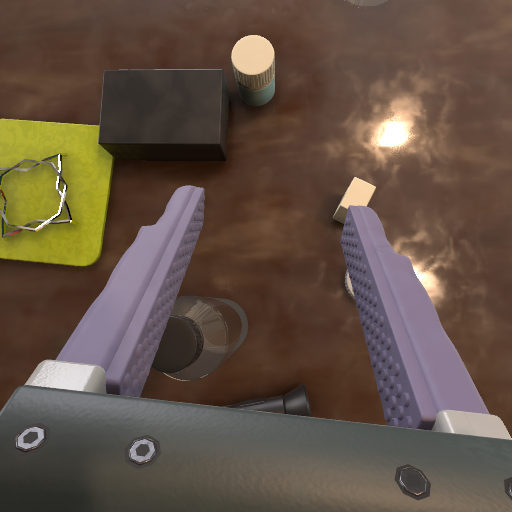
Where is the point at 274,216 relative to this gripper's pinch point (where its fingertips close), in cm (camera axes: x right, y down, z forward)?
(1.5, -3.1, 32.6)

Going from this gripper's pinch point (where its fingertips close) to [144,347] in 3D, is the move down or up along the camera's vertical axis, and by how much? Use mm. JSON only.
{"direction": "down", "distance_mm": 38}

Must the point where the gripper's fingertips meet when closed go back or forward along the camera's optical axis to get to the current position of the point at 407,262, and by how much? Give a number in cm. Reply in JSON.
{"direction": "back", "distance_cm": 4.0}

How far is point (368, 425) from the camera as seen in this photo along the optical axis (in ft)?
0.20

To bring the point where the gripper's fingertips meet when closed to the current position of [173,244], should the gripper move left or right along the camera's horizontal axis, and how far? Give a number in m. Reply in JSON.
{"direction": "left", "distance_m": 0.032}

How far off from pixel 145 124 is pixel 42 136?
158mm

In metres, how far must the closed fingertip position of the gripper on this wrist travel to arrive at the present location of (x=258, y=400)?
0.33

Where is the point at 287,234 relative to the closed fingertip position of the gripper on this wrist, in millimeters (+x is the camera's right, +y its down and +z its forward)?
(30, -9, 322)

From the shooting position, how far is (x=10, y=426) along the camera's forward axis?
2.21 inches

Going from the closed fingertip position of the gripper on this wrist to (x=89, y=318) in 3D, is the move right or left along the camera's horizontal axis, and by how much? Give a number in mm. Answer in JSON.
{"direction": "left", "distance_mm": 45}

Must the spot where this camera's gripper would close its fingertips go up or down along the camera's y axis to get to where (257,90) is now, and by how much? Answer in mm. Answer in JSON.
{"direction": "up", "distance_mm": 175}

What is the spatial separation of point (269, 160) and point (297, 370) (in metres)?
0.25

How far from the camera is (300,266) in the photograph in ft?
1.59

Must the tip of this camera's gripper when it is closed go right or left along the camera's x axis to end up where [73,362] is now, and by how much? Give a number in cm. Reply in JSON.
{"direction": "left", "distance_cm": 4.2}

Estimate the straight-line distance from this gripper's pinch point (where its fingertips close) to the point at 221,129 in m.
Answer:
0.32

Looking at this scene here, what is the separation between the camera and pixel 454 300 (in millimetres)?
469

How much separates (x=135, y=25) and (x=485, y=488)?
2.016ft

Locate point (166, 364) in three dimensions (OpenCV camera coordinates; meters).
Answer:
(-0.056, 0.068, 0.256)

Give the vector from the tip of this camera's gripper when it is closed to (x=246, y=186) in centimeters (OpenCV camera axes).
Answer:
(-1.9, -6.8, 33.3)

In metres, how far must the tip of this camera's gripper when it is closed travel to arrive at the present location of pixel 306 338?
0.33
